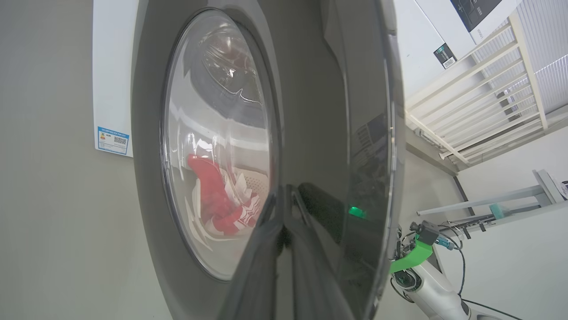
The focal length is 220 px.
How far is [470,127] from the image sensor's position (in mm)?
2059

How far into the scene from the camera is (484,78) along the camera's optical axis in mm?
1641

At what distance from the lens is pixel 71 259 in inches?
19.24

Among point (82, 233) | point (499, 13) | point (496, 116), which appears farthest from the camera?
point (496, 116)

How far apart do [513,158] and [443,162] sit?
67.2 centimetres

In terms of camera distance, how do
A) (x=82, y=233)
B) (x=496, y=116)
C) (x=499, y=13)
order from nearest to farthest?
(x=499, y=13) < (x=82, y=233) < (x=496, y=116)

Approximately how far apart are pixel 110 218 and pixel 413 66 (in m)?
0.855

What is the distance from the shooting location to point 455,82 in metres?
1.659

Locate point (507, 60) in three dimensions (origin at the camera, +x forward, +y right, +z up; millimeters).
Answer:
(1493, 1674, 820)

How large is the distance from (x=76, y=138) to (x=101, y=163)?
96mm

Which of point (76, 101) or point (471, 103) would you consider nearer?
point (76, 101)

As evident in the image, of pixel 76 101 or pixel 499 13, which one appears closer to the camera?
pixel 499 13

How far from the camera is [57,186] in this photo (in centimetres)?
52.4

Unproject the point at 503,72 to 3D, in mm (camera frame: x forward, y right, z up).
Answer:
(1551, 1691, 753)

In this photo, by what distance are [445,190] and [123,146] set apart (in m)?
2.782

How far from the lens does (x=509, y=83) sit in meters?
1.635

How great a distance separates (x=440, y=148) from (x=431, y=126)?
377mm

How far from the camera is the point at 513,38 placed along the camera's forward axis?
1.340m

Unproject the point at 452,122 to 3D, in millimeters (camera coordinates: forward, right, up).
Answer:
(2017, 1628, 453)

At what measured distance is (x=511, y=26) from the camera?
4.058 ft

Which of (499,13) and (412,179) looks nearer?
(499,13)

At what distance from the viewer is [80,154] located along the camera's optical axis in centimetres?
58.4

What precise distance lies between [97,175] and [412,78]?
86.8 cm
